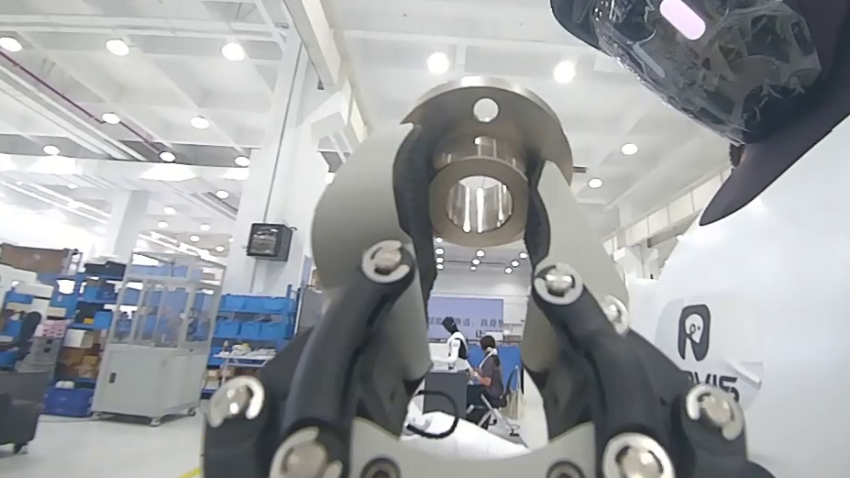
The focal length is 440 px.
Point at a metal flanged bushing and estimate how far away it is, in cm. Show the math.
Position in the image: (489, 129)
Edge pixels: (471, 78), (516, 238)
Apparent span = √((516 − 471)² + (238 − 78)²) = 166 px
Actual span ≈ 4.9 cm
Distance = focal length × actual span / apparent span = 440 × 4.9 / 166 = 13.0 cm
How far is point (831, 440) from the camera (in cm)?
16.7
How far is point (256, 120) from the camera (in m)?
6.87
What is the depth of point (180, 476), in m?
3.25
